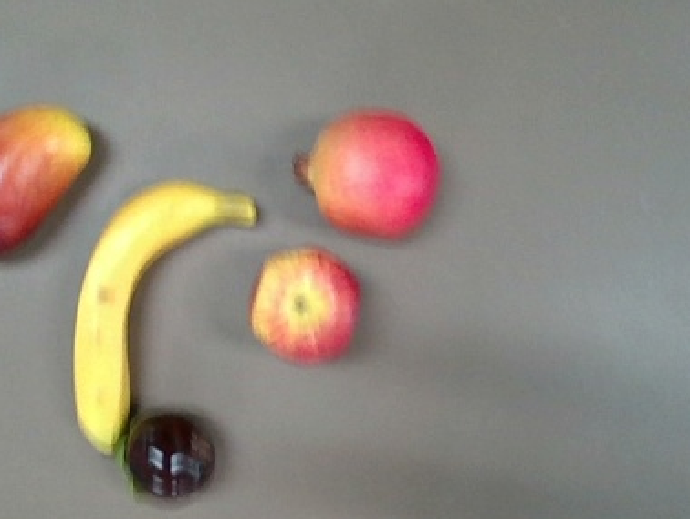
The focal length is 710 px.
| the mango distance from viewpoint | 0.430 m |
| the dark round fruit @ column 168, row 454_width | 0.057 m |
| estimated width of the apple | 0.064 m |
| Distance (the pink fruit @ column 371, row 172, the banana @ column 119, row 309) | 0.178 m |
